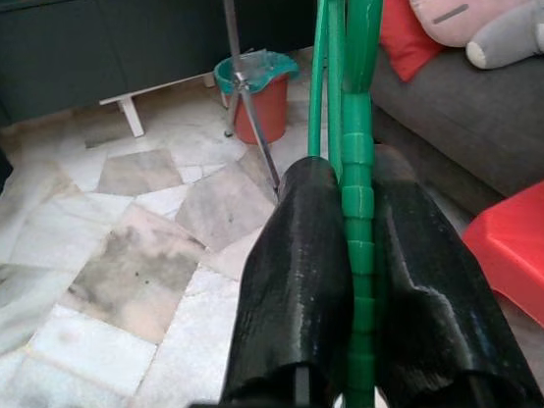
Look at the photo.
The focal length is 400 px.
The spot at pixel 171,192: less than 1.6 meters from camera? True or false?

True.

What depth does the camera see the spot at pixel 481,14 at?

0.813 meters.

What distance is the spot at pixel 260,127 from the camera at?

1.136 meters.

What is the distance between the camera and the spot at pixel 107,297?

0.978 meters.

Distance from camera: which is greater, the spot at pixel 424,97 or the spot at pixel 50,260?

The spot at pixel 50,260.

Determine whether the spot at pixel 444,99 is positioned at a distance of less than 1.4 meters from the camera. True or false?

True.

